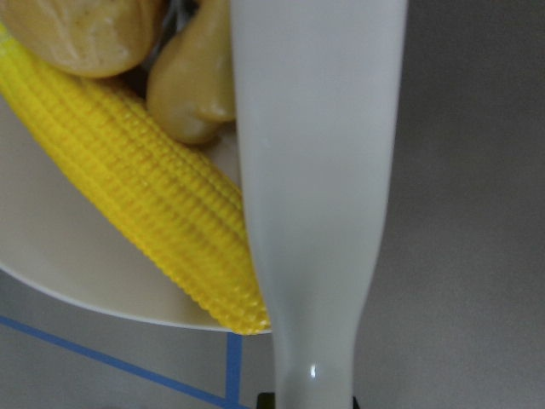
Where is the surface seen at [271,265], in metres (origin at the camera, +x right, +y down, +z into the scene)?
(-0.001, 0.018, 0.113)

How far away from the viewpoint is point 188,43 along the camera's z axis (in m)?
0.125

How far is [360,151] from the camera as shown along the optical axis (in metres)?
0.101

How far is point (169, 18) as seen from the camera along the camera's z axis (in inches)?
6.07

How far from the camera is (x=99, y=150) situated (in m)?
0.147

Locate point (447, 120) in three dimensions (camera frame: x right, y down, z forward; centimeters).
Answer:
(6.6, -3.2, 15.0)

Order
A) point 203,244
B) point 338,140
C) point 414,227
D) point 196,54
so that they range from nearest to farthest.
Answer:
1. point 338,140
2. point 196,54
3. point 203,244
4. point 414,227

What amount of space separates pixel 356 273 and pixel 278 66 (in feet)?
0.197

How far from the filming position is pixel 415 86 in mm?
149

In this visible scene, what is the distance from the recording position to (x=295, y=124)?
9.9cm

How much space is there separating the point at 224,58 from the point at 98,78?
0.056m

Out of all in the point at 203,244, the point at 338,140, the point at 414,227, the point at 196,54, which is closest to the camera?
the point at 338,140

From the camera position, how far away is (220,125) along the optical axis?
147mm

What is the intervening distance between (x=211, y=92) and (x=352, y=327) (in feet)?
0.283

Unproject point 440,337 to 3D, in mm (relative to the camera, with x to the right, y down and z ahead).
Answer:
(83, 67, 195)

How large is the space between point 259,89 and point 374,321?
14.8cm

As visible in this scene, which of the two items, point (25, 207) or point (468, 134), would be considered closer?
point (468, 134)

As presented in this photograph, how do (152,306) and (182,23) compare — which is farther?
(152,306)

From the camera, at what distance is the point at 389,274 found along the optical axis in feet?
0.619

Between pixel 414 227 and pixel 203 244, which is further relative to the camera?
pixel 414 227

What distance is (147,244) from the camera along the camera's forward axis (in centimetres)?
15.1

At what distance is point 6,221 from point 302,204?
0.158 metres

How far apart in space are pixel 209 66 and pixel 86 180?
0.218 ft
